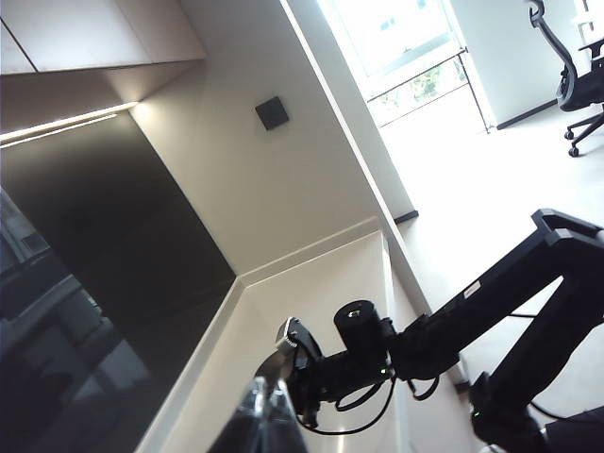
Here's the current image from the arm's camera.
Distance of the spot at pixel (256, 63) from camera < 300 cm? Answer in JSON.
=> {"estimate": true}
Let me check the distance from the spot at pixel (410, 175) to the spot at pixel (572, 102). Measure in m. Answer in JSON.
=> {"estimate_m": 1.572}
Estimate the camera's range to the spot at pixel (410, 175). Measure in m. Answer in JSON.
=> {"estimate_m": 4.106}
